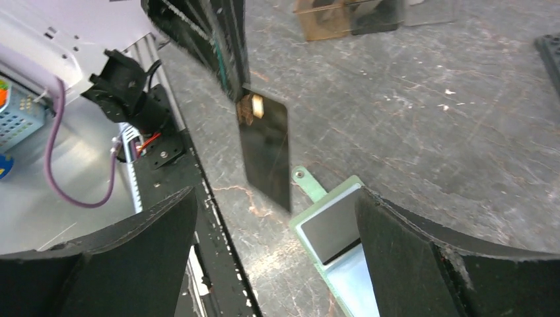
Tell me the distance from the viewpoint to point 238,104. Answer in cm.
18.4 cm.
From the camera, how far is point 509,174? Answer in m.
About 0.309 m.
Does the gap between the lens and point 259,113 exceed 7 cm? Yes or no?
yes
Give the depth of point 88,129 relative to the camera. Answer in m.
Looks like 0.613 m.
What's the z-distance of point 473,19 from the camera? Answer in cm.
It's roughly 40.8 cm from the lens.
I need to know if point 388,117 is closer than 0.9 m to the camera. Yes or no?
yes
